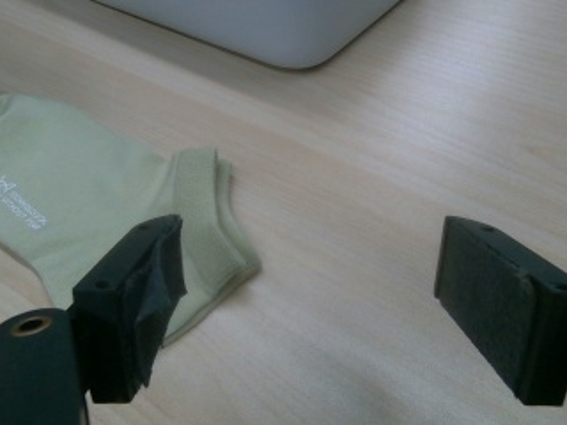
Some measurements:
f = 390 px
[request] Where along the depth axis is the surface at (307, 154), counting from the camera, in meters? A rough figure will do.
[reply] 0.21 m
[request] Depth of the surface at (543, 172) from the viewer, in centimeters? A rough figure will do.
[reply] 20 cm
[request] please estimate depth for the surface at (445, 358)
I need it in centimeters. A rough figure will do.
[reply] 14 cm
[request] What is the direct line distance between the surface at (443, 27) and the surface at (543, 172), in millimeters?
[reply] 145 mm
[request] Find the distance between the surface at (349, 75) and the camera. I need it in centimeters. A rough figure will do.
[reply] 25 cm
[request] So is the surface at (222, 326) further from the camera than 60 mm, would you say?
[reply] yes
